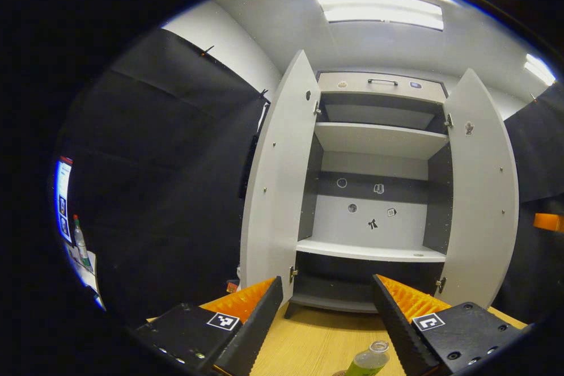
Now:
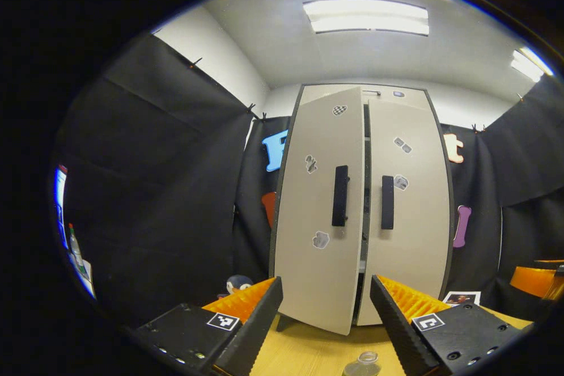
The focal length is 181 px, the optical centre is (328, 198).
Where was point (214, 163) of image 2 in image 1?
[226, 147]
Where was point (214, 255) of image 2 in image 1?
[222, 238]
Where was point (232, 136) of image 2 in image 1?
[244, 120]
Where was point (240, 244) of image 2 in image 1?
hidden
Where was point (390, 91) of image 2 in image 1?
[407, 81]
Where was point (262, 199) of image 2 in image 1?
hidden
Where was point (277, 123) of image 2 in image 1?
hidden
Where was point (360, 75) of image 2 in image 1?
[376, 64]
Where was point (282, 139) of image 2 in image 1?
hidden
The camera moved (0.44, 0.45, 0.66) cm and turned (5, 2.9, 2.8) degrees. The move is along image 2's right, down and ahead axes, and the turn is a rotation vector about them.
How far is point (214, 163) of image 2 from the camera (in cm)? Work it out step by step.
Same point in image 1: (226, 147)
Lens distortion: too large to triangulate
Estimated depth ≈ 88.5 cm
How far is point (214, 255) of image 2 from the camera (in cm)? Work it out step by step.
Same point in image 1: (222, 238)
Lens distortion: too large to triangulate
Estimated depth ≈ 83.2 cm
